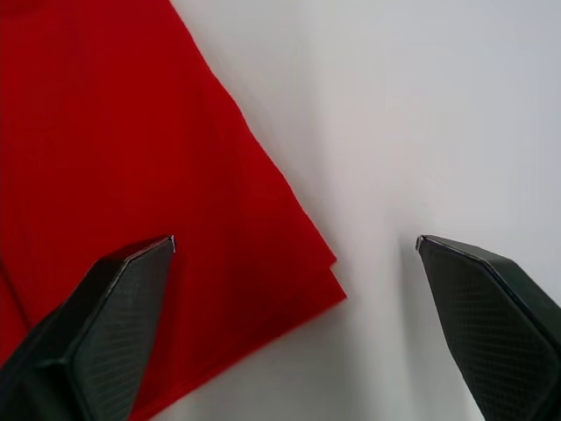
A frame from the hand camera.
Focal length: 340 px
### Distance of the point at 403,214 from the lens? Round it.
Estimated at 11 centimeters.

### Can you tell how far the point at 286,63 is from the camera? Round it.
Approximately 13 centimeters.

### Judge whether the point at 277,242 lies more than 14 centimeters away from the camera.
No.

### What's the distance from my viewpoint to the point at 336,318? Round it.
10 centimeters.

### what depth is the point at 389,348 at
Round it.
Around 10 centimeters.

### What is the depth value of the point at 308,180? Round it.
Roughly 11 centimeters.

